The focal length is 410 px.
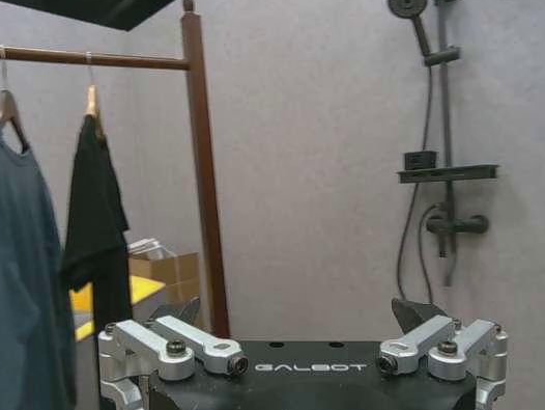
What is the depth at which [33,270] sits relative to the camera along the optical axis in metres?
0.592

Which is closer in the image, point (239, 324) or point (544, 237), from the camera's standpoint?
point (544, 237)

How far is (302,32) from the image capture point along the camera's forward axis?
65.51 inches

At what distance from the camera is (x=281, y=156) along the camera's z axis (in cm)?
180.1

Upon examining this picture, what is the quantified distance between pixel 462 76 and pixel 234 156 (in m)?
1.105

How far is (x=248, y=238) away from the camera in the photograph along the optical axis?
6.547ft

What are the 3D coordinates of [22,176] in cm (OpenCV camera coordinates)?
(-37.4, -4.2, 60.6)

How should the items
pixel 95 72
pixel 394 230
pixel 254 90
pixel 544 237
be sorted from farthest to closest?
1. pixel 95 72
2. pixel 254 90
3. pixel 394 230
4. pixel 544 237

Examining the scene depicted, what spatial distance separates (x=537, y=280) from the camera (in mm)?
1149

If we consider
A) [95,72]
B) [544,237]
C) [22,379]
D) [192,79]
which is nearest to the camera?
[22,379]

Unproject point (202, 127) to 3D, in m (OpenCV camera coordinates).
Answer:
(-0.153, -0.171, 0.893)

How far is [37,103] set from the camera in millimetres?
2254

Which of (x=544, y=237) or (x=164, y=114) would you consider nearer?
(x=544, y=237)

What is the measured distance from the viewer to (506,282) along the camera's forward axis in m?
1.207

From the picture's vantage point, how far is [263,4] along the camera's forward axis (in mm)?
1796

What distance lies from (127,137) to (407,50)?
1.882 metres

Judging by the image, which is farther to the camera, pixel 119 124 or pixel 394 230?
pixel 119 124

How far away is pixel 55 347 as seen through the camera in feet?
1.979

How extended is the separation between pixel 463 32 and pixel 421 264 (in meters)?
0.752

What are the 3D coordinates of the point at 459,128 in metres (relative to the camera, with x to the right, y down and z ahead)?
(0.589, -0.242, 1.266)

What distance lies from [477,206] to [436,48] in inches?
20.24

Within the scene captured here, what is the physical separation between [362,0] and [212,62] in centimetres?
87.3

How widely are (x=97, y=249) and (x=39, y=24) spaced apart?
2.291 meters
